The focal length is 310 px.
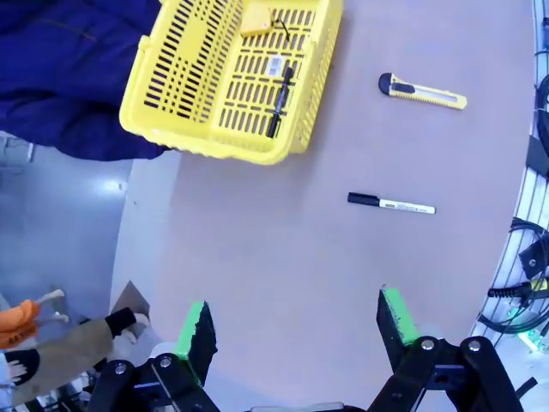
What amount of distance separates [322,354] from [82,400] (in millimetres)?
2561

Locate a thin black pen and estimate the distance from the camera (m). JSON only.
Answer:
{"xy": [280, 102], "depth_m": 0.490}

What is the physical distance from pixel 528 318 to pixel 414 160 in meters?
0.448

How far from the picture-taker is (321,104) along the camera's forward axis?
0.483 m

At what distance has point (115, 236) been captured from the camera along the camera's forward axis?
1869 mm

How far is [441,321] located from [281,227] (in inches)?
12.16

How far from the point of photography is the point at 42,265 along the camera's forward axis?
226.6 cm

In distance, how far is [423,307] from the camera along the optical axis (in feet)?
1.462

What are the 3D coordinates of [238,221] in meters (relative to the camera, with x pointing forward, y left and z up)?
(0.542, 0.071, 0.001)

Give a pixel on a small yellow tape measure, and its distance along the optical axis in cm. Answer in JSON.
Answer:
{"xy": [256, 19], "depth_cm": 48.4}

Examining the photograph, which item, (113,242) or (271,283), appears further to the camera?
(113,242)

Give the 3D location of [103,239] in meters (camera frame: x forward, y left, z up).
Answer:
(1.915, 1.214, -0.121)

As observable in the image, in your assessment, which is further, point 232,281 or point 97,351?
point 97,351

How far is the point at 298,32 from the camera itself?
1.570ft

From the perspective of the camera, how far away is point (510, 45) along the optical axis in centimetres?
36.1

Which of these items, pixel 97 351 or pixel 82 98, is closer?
pixel 82 98

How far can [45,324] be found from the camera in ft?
6.584

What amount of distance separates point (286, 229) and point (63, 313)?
266.2cm

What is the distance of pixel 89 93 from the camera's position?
48.3 cm
